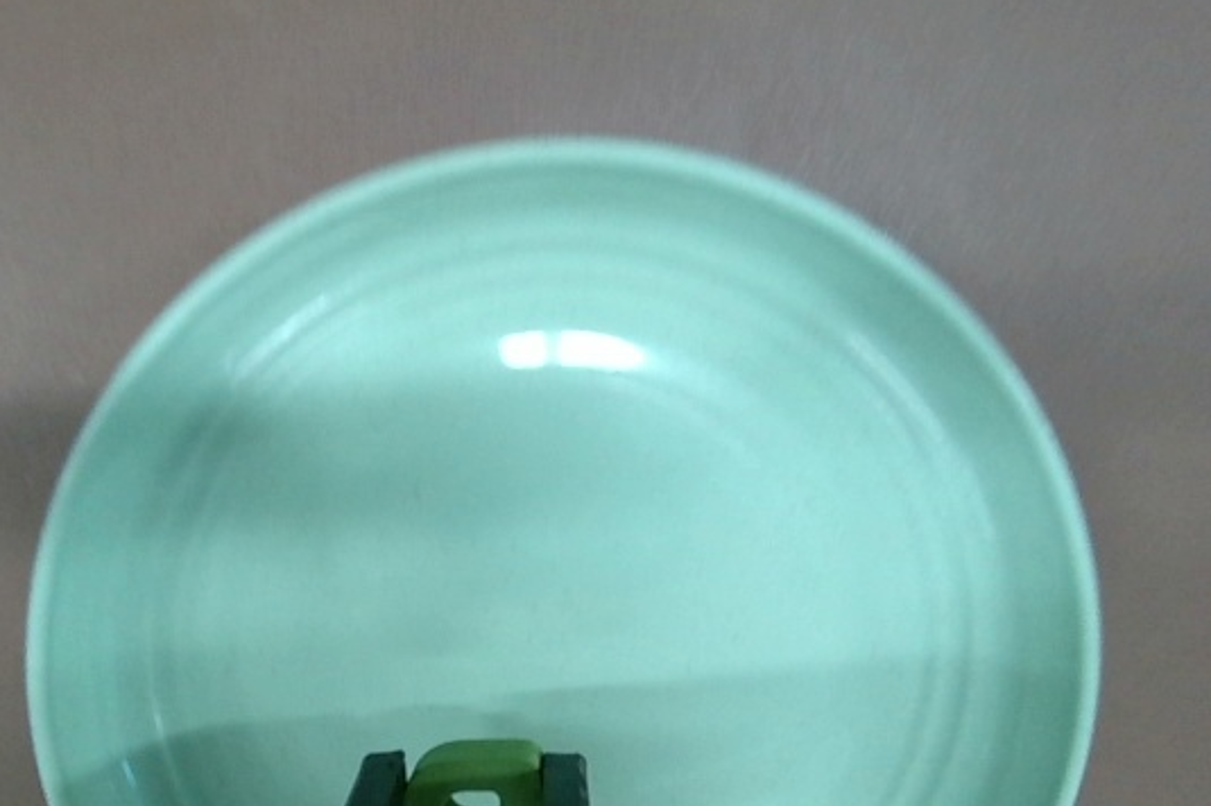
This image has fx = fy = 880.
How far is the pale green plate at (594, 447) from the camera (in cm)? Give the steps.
Real size ≈ 18.7 cm
Edge pixels: (62, 485), (1093, 594)
Size in pixels = √((1093 − 62)² + (594 − 485)²) = 1037 px
Distance = focal length × real size / size in pixels = 880 × 18.7 / 1037 = 15.9 cm
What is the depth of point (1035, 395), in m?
0.177
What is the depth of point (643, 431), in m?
0.174
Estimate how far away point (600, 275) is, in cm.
16.7
